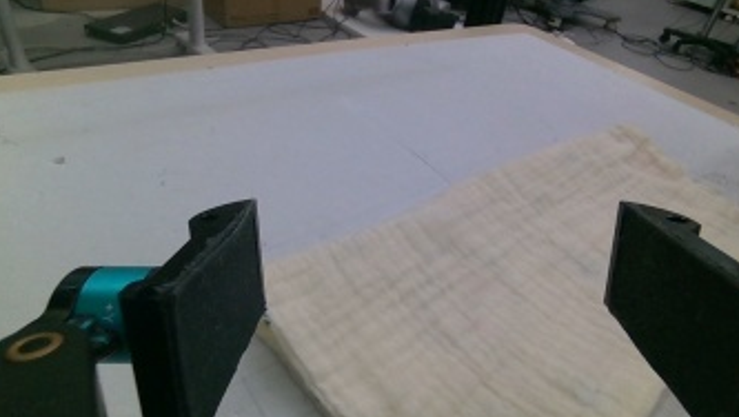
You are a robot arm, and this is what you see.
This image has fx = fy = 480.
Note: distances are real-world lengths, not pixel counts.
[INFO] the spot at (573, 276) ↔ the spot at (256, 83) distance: 26.4 cm.
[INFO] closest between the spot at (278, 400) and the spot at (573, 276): The spot at (278, 400).
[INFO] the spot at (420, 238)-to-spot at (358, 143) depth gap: 7.8 cm.
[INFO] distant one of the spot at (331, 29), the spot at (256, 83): The spot at (331, 29).
